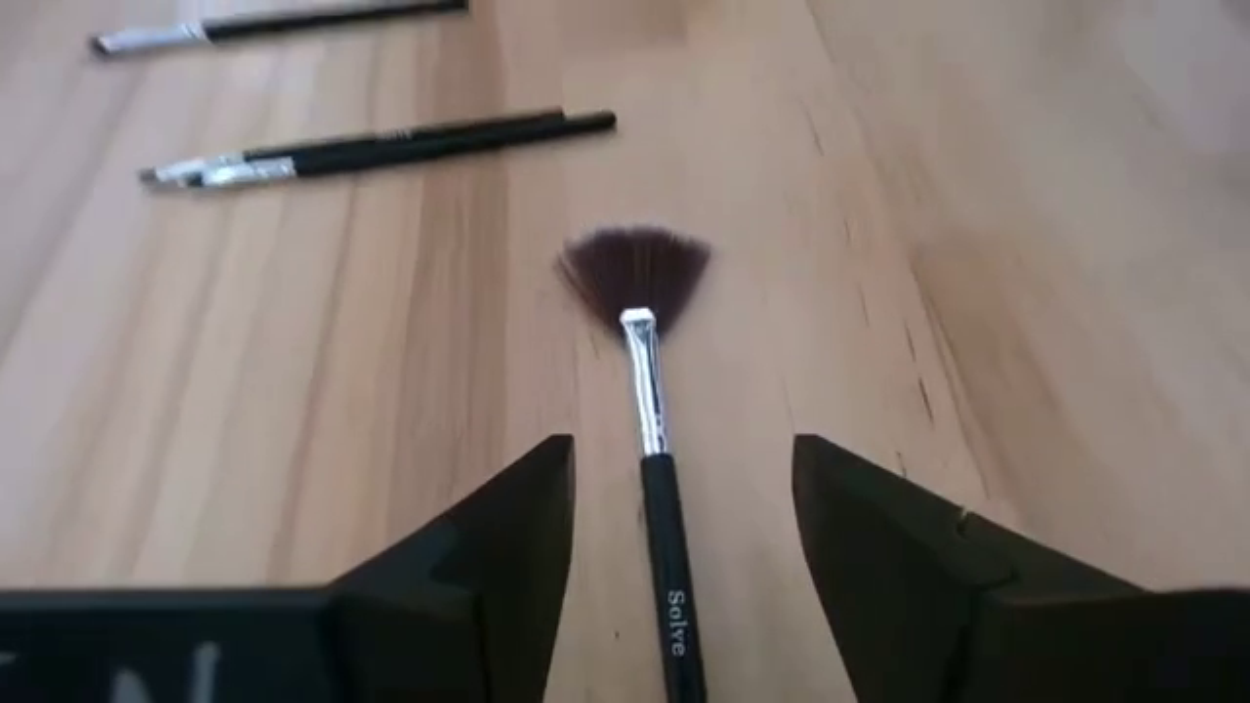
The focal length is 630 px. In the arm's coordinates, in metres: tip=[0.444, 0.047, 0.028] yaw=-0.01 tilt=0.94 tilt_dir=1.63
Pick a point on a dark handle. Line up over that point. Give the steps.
Dark handle: pixel (661, 496)
Going straight down, the gripper lands at: (692, 527)
Offset right in the image ≈ -0.007 m
Offset up in the image ≈ 0.006 m
Image right, in the arm's axes = (cos(yaw), sin(yaw)) = (cos(-0.01), sin(-0.01)) = (1.000, -0.010)
Image up, in the arm's axes = (-sin(yaw), cos(yaw)) = (0.010, 1.000)
Move = offset right · image right + offset up · image up = -0.007 · (1.000, -0.010) + 0.006 · (0.010, 1.000) = (-0.007, 0.006) m
Goal = tip + move = (0.444, 0.047) + (-0.007, 0.006) = (0.437, 0.053) m
Distance to move = √((-0.007)² + 0.006²) = 0.009 m
Lined up before the move (within 0.02 m)? 0.009 < 0.02, so yes
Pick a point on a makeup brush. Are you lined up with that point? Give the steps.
Makeup brush: pixel (631, 270)
Going straight down, the gripper lands at: (692, 527)
Offset right in the image ≈ -0.014 m
Offset up in the image ≈ 0.072 m
Image right, in the arm's axes = (cos(yaw), sin(yaw)) = (cos(-0.01), sin(-0.01)) = (1.000, -0.010)
Image up, in the arm's axes = (-sin(yaw), cos(yaw)) = (0.010, 1.000)
Move = offset right · image right + offset up · image up = -0.014 · (1.000, -0.010) + 0.072 · (0.010, 1.000) = (-0.013, 0.072) m
Goal = tip + move = (0.444, 0.047) + (-0.013, 0.072) = (0.431, 0.119) m
Distance to move = √((-0.013)² + 0.072²) = 0.073 m
Lined up (within 0.02 m)? 0.073 ≥ 0.02, so no
